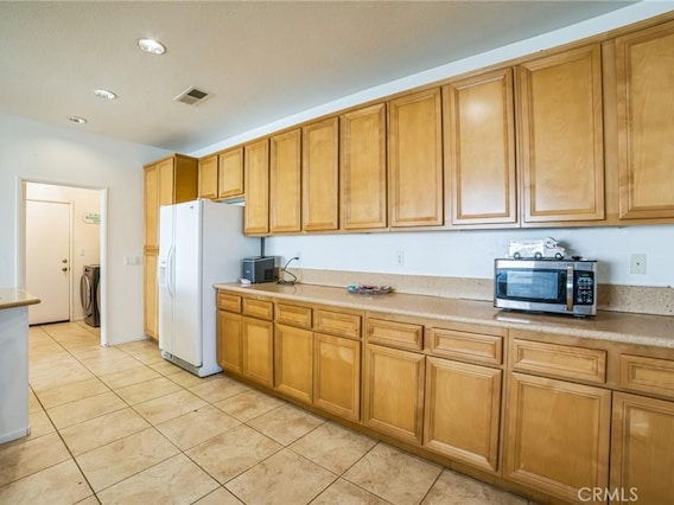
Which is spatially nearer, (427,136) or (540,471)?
(540,471)

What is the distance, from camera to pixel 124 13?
75.6 inches

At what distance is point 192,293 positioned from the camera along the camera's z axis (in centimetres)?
320

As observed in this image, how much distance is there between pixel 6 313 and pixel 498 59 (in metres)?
3.73

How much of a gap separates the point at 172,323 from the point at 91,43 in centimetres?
253

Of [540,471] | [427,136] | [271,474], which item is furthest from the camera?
[427,136]

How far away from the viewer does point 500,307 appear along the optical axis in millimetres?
1861

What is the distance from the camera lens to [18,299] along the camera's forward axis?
2149mm

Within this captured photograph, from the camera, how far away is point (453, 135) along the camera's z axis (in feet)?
6.84

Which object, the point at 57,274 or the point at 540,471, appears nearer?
the point at 540,471

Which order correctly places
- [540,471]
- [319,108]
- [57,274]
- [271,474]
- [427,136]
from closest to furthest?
[540,471], [271,474], [427,136], [319,108], [57,274]

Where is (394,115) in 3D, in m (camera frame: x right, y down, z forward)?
(0.42, -1.01, 2.35)

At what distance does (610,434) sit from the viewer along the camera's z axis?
1.39 m

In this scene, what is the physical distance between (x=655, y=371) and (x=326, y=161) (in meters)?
2.36

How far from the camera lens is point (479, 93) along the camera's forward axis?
200cm

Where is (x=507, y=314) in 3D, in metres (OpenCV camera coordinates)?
(0.96, 0.35, 1.78)

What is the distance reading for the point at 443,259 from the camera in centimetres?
242

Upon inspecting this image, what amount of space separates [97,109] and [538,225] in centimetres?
407

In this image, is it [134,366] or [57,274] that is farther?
[57,274]

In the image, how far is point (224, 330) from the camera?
317 cm

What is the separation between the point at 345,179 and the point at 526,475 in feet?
7.14

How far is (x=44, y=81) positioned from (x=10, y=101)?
0.79 meters

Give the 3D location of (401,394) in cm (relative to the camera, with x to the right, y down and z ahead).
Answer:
(40, 88, 198)
